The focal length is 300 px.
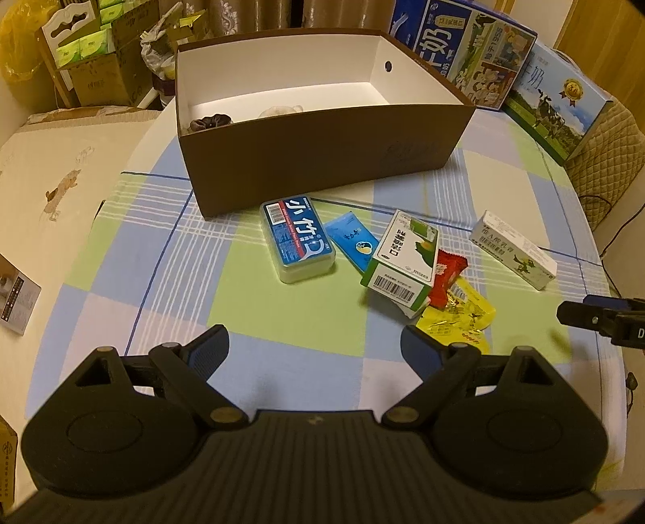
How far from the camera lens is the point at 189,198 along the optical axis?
332 mm

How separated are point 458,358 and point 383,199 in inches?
11.47

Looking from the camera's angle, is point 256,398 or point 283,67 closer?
point 256,398

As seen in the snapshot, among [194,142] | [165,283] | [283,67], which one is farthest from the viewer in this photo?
[283,67]

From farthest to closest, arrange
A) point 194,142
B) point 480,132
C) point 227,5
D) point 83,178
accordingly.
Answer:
1. point 227,5
2. point 83,178
3. point 480,132
4. point 194,142

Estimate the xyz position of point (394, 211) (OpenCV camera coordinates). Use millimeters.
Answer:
(95, -54, 351)

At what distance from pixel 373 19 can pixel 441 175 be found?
1258 mm

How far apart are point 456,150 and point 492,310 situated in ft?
0.890

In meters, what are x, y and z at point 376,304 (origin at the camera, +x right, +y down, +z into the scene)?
(0.060, 0.048, 0.287)

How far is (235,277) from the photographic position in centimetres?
28.8

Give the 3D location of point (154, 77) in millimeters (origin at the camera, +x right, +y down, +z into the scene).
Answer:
(-618, -687, 884)

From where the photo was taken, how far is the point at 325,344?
0.864 feet

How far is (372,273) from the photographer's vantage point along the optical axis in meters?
0.241

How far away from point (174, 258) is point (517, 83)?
724mm

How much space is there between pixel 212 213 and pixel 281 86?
0.283 metres

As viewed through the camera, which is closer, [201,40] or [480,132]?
[201,40]

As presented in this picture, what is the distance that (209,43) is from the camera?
0.335m

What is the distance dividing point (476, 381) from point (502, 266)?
306mm

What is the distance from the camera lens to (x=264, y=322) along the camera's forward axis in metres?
0.267

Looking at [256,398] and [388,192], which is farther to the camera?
[388,192]

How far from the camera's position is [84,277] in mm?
263

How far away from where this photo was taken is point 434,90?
0.355 m

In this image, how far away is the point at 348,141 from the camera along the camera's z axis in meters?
0.290
